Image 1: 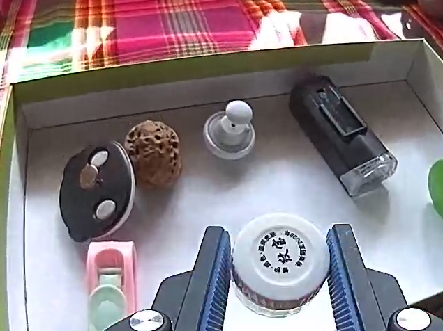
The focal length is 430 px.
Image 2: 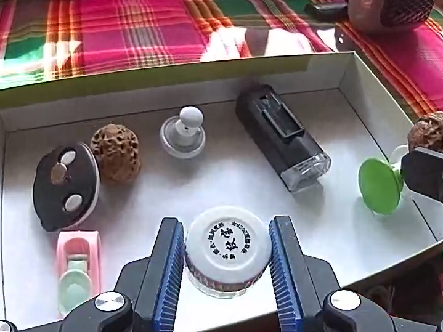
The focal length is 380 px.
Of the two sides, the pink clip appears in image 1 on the left.
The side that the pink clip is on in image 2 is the left.
